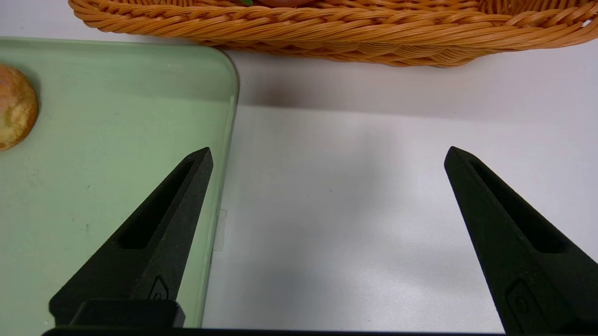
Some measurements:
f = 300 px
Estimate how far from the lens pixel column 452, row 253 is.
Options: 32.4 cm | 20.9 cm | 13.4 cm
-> 20.9 cm
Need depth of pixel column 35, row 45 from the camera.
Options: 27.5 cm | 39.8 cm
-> 27.5 cm
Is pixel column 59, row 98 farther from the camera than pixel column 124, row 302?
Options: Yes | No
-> Yes
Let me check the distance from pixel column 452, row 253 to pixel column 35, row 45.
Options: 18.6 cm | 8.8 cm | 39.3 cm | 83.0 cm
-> 39.3 cm
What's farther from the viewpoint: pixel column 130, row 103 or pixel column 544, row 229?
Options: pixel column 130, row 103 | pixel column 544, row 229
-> pixel column 130, row 103
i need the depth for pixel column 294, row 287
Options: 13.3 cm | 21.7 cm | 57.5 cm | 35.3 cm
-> 21.7 cm
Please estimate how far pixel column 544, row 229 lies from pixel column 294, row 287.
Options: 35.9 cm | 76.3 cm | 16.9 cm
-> 16.9 cm
